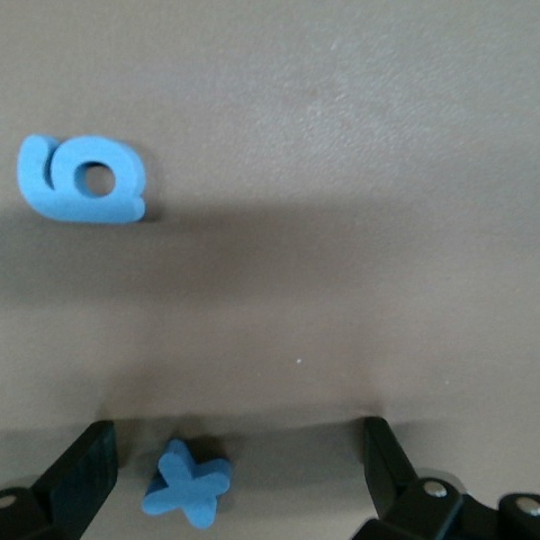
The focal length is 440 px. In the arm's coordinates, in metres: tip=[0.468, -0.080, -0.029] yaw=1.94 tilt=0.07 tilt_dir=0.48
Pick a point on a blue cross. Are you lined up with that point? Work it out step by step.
Blue cross: at (188, 480)
Spot straight below the gripper: (239, 430)
Offset right in the image ~ -0.014 m
Offset up in the image ~ -0.001 m
Image right, in the arm's axes = (cos(yaw), sin(yaw)) = (cos(1.94), sin(1.94)) = (-0.361, 0.933)
Image up, in the arm's axes = (-sin(yaw), cos(yaw)) = (-0.933, -0.361)
Move = offset right * image right + offset up * image up = -0.014 * (-0.361, 0.933) + (-0.001) * (-0.933, -0.361) = (0.006, -0.013) m
New position = tip + move = (0.468, -0.080) + (0.006, -0.013) = (0.474, -0.093) m
Distance to move = sqrt(0.006**2 + (-0.013)**2) = 0.014 m
Lined up (within 0.02 m)? 0.014 < 0.02, so yes
